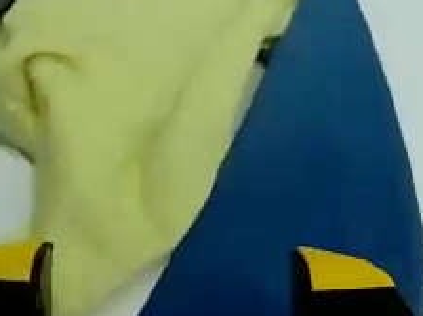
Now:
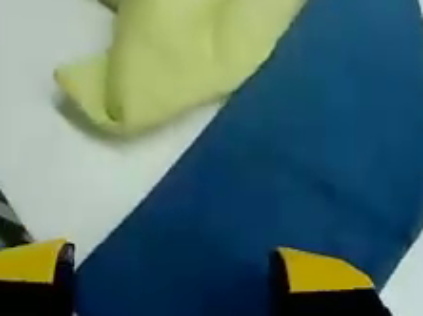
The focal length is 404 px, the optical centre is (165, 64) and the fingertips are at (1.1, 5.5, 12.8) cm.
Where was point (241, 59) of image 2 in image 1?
[176, 213]
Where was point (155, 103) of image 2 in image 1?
[79, 295]
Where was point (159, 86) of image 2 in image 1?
[80, 272]
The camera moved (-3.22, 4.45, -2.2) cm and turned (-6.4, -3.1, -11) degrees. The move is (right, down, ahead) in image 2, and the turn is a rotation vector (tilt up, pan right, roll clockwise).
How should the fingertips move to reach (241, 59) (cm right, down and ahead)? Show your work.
Match in image 1: (176, 213)
Lens distortion: small
With the camera's turn undone = (176, 213) rotated by (6.4, 3.1, 11) degrees = (174, 165)
Shift in y = 165 − 59 = 106 px
Pixels from centre = 165 − 64 = 101 px
Depth = (focal length × move down − pixels from centre × move ahead) ÷ shift = (404 × 4.45 − 101 × (-2.2)) ÷ 106 = (1797.8 − (-222.2)) ÷ 106 = 2020 ÷ 106 = 19.1 cm
Right of the camera = (x − centre x) × depth ÷ focal length = (241 − 165) × 19.1 ÷ 404 = 3.6 cm
Down from the camera = (y − centre y) × depth ÷ focal length = (59 − 64) × 19.1 ÷ 404 = -0.2 cm
From the fingertips = (right, down, depth) − fingertips = (3.6, -0.2, 19.1) − (1.1, 5.5, 12.8) = (2.5, -5.7, 6.3) cm
Is that point where the fingertips would close? no
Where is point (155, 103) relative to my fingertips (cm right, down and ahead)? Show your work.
Match in image 1: (79, 295)
Lens distortion: too large to triangulate
Depth ≈ 16.4 cm
Right of the camera = (x − centre x) × depth ÷ focal length = (155 − 165) × 16.4 ÷ 404 = -0.4 cm
Down from the camera = (y − centre y) × depth ÷ focal length = (103 − 64) × 16.4 ÷ 404 = 1.6 cm
From the fingertips = (right, down, depth) − fingertips = (-0.4, 1.6, 16.4) − (1.1, 5.5, 12.8) = (-1.5, -3.9, 3.6) cm
Is that point where the fingertips would close? no
